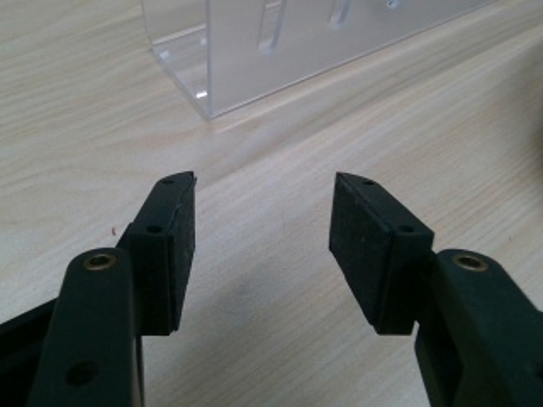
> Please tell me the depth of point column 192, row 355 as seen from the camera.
approx. 11.8 cm
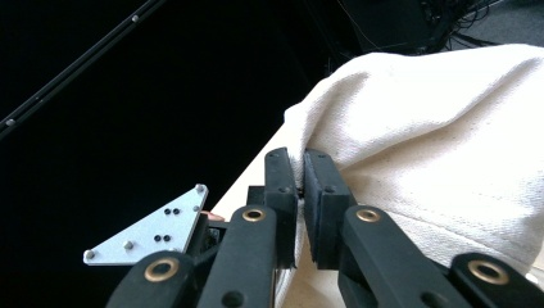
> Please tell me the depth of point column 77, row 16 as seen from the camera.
approx. 94.2 cm
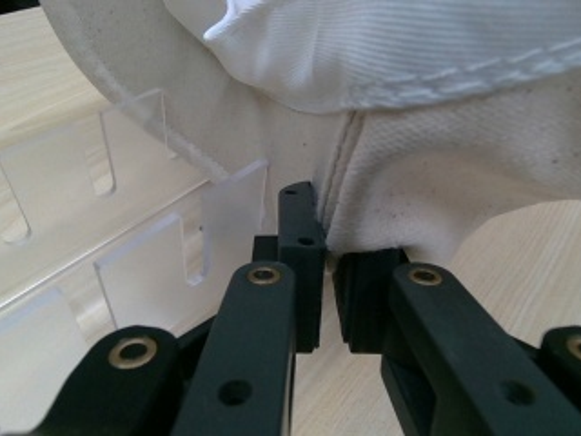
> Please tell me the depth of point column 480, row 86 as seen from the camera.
approx. 6.8 cm
